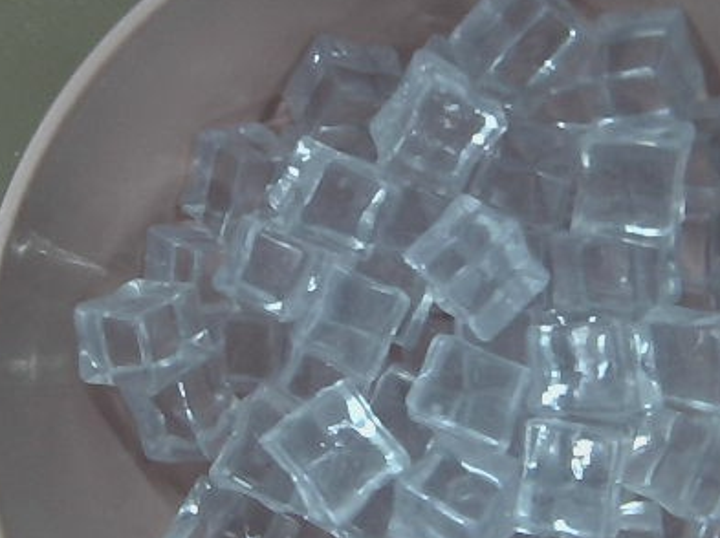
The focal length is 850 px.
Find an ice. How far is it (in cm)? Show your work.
Position in the image: (482, 277)
Edge pixels: (437, 224), (523, 306)
Span in pixels = sqrt((523 - 437)^2 + (306 - 224)^2) = 119 px
Actual span: about 2.7 cm
Distance = focal length * actual span / span in pixels = 850 * 2.7 / 119 = 19.3 cm
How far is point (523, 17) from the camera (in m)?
0.191
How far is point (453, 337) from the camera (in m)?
0.193
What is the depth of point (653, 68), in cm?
18.9
